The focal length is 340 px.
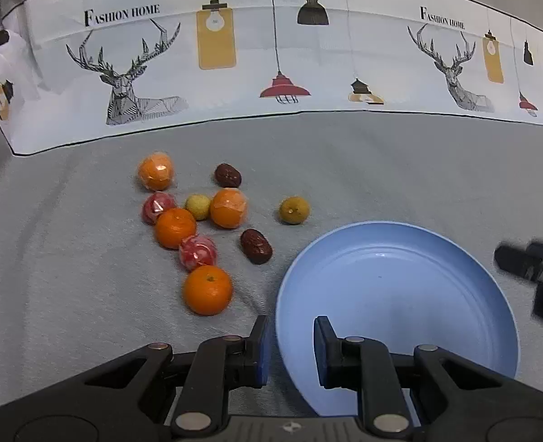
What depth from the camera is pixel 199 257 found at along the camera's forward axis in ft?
0.891

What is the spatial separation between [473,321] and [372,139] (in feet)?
0.926

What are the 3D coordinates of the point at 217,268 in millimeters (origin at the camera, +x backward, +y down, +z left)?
(-259, 36, 42)

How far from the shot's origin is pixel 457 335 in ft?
0.782

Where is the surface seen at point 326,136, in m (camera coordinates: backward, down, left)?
(-0.439, -0.114, -0.072)

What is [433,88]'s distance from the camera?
0.574 m

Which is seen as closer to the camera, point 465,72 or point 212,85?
point 212,85

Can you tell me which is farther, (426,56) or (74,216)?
(426,56)

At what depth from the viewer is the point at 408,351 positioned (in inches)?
9.12

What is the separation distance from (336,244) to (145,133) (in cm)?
30.6

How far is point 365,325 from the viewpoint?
0.248 meters

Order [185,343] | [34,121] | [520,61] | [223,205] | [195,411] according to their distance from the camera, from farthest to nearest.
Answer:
[520,61], [34,121], [223,205], [185,343], [195,411]

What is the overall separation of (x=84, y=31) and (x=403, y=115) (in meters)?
0.549

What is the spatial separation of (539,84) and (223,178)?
0.886 meters

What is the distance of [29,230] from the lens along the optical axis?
29.2 centimetres

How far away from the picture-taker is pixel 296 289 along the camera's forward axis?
0.253 meters

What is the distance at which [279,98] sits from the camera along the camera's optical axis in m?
0.505

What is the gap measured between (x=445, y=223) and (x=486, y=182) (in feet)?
0.452

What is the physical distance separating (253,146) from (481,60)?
594mm

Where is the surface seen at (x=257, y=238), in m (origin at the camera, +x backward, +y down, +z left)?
(-0.293, 0.015, 0.012)

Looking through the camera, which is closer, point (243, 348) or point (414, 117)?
point (243, 348)

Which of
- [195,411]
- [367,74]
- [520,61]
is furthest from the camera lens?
[520,61]

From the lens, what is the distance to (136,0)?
437 millimetres
